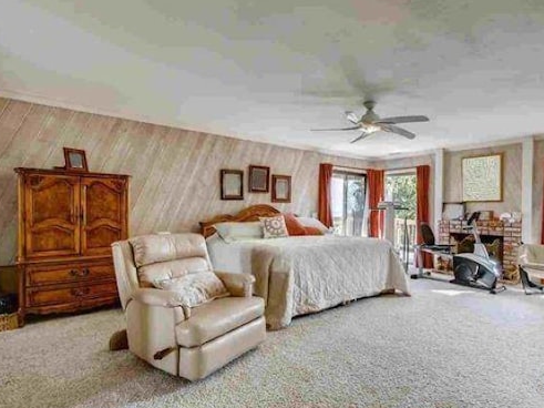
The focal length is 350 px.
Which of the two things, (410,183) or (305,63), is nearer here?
(305,63)

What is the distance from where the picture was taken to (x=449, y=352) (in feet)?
9.47

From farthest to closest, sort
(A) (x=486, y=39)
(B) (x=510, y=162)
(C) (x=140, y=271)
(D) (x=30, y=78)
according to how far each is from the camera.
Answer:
(B) (x=510, y=162) > (D) (x=30, y=78) > (C) (x=140, y=271) > (A) (x=486, y=39)

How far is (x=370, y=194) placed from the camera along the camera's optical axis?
7.87 metres

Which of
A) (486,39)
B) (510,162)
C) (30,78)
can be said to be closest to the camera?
(486,39)

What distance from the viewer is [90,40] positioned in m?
2.77

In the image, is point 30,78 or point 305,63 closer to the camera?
point 305,63

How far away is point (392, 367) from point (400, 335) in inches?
29.5

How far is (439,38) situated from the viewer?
2433 mm

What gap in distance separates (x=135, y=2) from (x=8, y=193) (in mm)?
3003

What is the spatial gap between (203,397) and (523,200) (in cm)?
575

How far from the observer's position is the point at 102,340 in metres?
3.34

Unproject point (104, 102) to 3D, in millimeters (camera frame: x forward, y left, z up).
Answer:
(4397, 1951, 1192)

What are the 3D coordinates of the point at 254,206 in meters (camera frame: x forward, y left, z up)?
(6.02, 0.28, -0.05)

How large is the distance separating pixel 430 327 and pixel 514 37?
107 inches

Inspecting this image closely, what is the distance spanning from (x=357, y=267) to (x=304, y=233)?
1324 millimetres

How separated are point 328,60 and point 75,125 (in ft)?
10.7

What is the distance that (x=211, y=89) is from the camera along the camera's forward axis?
12.4 feet

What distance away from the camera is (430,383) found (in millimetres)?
2383

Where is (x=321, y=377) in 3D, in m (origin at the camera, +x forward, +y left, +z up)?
(2.53, -0.37, -1.26)

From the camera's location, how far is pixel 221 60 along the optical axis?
3.03 metres

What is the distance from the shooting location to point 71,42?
283 centimetres

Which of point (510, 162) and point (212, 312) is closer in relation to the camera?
point (212, 312)
